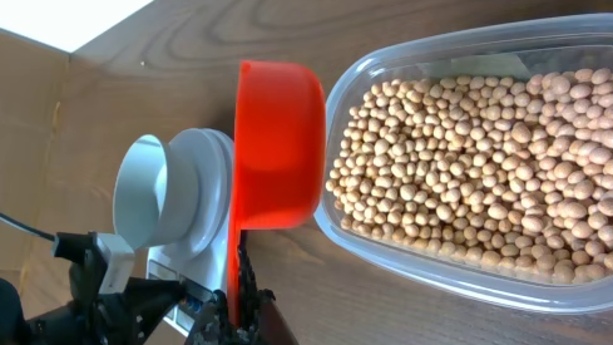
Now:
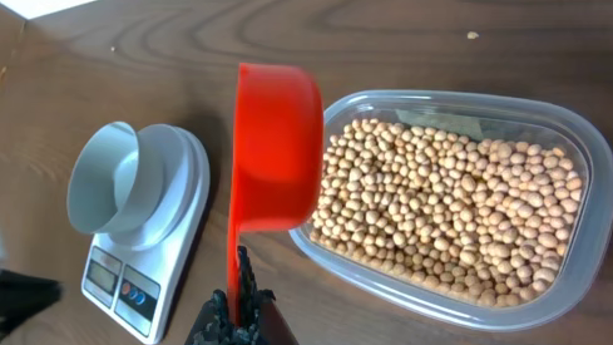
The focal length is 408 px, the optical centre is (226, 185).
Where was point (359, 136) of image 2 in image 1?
[381, 102]
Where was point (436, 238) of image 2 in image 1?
[491, 205]
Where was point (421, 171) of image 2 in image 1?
[460, 129]
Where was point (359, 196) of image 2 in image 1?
[388, 171]
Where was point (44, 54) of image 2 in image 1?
[87, 82]
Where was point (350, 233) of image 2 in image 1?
[385, 215]
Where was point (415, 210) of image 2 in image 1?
[459, 175]
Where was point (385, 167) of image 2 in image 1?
[415, 132]
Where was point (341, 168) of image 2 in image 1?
[366, 143]
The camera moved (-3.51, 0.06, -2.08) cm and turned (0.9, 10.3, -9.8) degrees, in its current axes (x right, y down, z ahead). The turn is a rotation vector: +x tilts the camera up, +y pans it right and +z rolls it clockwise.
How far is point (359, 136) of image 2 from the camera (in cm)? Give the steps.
Match in image 1: (381, 102)
Lens distortion: small
Corrected for the turn = (381, 102) rotated by (-0.9, -10.3, 9.8) degrees = (312, 133)
Shift in x = 312 - 359 = -47 px
Pixels from centre = 312 - 226 = 86 px
Depth = (focal length * move right - pixels from centre * move ahead) / shift = (408 * (-3.51) - 86 * (-2.08)) / (-47) = (-1432.08 - (-178.88)) / (-47) = -1253.2 / (-47) = 26.7 cm
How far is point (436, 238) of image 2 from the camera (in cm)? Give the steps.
Match in image 1: (491, 205)
Lens distortion: small
Corrected for the turn = (491, 205) rotated by (-0.9, -10.3, 9.8) degrees = (390, 244)
Shift in x = 390 - 436 = -46 px
Pixels from centre = 390 - 226 = 164 px
Depth = (focal length * move right - pixels from centre * move ahead) / shift = (408 * (-3.51) - 164 * (-2.08)) / (-46) = (-1432.08 - (-341.12)) / (-46) = -1090.96 / (-46) = 23.7 cm
